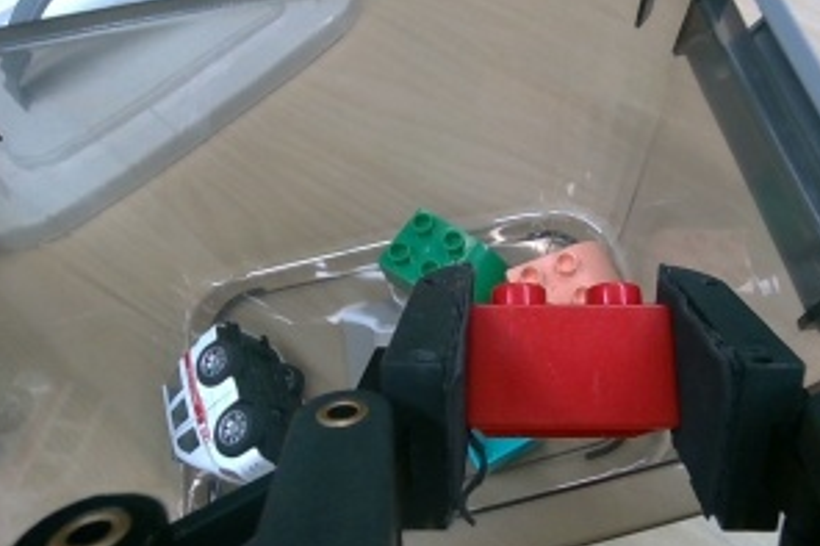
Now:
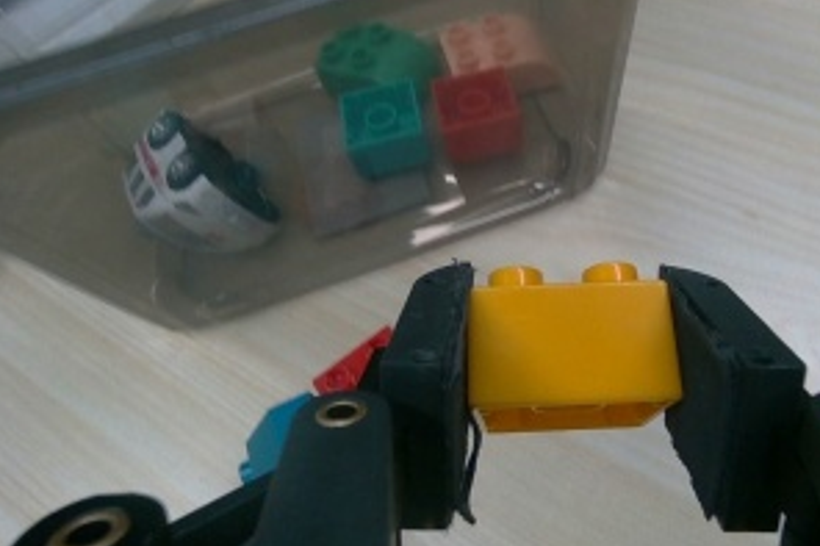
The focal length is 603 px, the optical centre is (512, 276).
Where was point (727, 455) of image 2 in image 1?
on the gripper
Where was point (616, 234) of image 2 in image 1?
[672, 524]
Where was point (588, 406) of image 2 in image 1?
moved
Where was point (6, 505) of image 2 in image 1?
out of view
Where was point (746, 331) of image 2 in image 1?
on the gripper
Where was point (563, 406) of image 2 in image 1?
moved
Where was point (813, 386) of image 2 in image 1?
out of view
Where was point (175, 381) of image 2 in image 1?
out of view
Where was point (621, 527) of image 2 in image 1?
out of view
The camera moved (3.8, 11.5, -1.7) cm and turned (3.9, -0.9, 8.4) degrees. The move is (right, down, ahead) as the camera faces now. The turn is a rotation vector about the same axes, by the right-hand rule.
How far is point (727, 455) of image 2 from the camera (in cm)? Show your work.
In image 1: it moves with the camera, so can't triangulate
Depth by eye ≈ 7.5 cm
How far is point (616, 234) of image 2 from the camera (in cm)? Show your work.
In image 1: (672, 524)
Lens distortion: small
Corrected for the turn = (672, 524) rotated by (-3.9, 0.9, -8.4) degrees = (726, 547)
Parallax in y = 547 - 234 = 313 px
Pixels from centre = 547 - 276 = 271 px
Depth = (focal length × move down - pixels from centre × move ahead) / parallax = (603 × 11.5 - 271 × (-1.7)) / 313 = (6934.5 - (-460.7)) / 313 = 7395.2 / 313 = 23.6 cm
